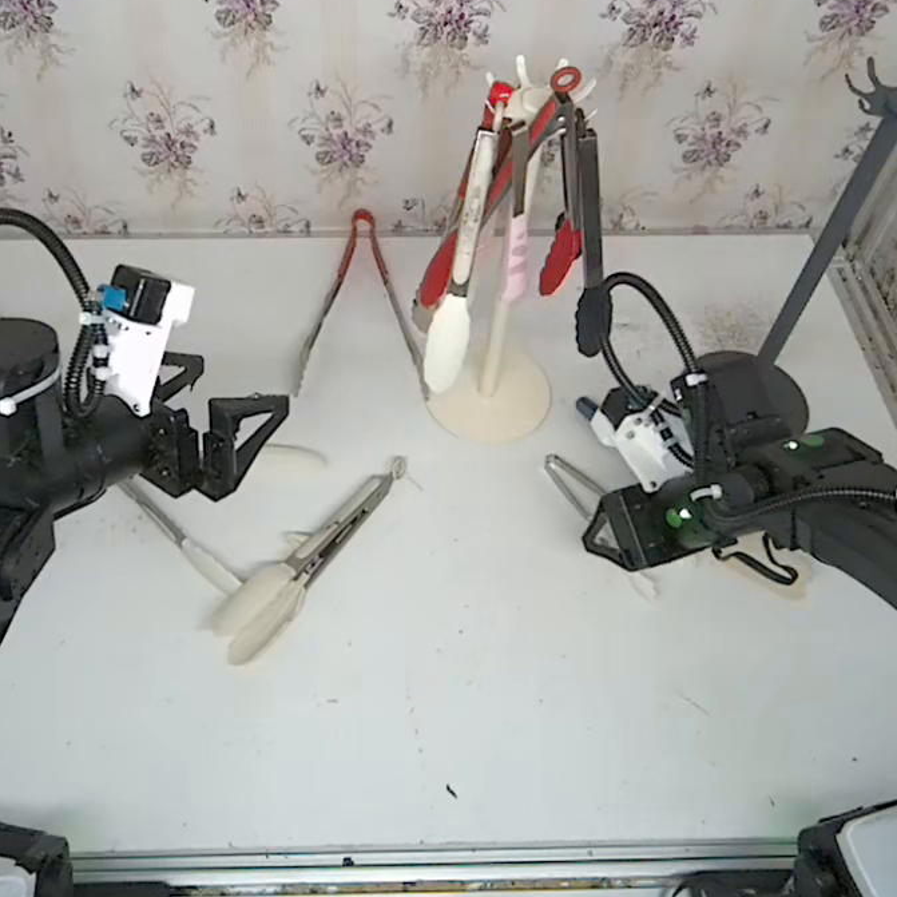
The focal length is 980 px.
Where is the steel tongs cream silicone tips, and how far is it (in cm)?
(260, 608), 88.1 cm
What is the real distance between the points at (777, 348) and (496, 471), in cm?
31.2
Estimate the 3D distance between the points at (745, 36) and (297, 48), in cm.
49.6
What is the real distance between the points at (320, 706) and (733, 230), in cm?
80.9
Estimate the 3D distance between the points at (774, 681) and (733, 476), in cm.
33.7
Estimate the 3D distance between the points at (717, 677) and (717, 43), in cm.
66.9
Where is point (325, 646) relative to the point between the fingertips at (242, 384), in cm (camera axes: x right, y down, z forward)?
5.4, 25.2, 17.2
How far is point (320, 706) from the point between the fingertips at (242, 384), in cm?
32.4
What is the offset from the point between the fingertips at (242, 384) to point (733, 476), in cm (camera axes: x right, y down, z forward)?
34.0, 5.8, -7.0
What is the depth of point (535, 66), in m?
1.113
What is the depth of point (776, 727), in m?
0.872
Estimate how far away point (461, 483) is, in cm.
101.3
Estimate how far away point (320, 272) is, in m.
1.215
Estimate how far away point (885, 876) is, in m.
0.617
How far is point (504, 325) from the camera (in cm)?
97.9
